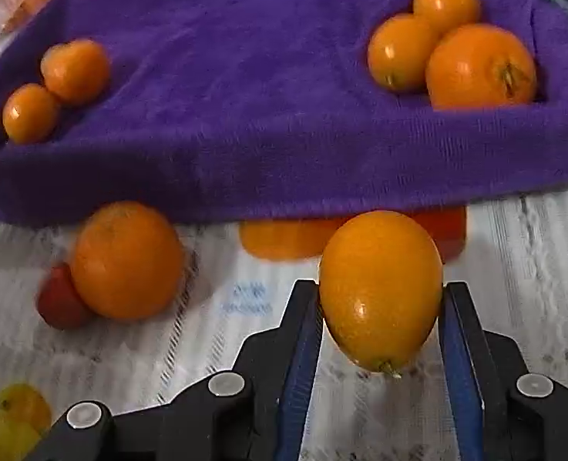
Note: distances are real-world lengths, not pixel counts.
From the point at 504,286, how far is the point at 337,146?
70 millimetres

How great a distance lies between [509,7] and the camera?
0.188 metres

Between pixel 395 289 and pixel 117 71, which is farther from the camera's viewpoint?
pixel 117 71

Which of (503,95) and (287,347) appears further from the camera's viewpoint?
(503,95)

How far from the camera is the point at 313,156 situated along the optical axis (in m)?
0.154

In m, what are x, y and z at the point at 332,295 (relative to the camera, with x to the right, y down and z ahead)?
(0.011, 0.015, 0.109)

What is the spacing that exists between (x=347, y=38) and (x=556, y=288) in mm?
161

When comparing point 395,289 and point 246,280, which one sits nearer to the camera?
point 395,289

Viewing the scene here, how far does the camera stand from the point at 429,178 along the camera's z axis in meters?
0.151

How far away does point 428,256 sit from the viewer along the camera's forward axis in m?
0.109

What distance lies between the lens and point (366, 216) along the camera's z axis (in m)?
0.121

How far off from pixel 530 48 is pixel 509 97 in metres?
0.044

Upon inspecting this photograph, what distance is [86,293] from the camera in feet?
0.503

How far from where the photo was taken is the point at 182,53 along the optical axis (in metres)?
0.261

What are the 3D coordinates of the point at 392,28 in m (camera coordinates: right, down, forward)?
(0.044, -0.085, 0.184)

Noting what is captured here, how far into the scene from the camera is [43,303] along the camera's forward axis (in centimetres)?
15.7

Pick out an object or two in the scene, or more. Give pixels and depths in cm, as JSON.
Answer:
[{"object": "oval orange fruit", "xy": [381, 288], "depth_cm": 10.2}, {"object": "loose orange", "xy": [126, 262], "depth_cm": 15.0}]

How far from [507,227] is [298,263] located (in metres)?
0.074
